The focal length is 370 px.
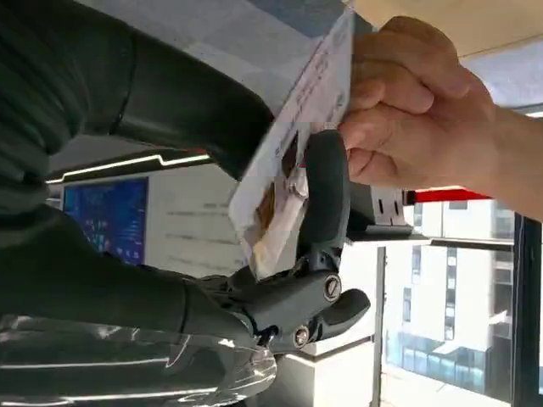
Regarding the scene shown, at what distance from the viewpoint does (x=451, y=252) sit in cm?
315.7

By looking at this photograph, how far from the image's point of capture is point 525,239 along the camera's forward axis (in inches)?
103.42

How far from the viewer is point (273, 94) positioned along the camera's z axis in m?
2.773

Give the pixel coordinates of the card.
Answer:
[299,136]

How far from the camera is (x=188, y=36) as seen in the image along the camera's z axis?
1997 mm

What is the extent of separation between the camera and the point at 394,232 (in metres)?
1.183

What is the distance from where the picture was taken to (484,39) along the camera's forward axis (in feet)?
1.410

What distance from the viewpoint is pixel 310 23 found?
69.52 inches

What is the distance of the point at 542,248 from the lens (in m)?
2.591

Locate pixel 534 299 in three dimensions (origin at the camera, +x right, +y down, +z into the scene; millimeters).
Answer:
(1965, 722, 2559)

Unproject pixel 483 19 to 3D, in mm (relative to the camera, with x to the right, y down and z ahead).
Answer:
(236, -205, 388)
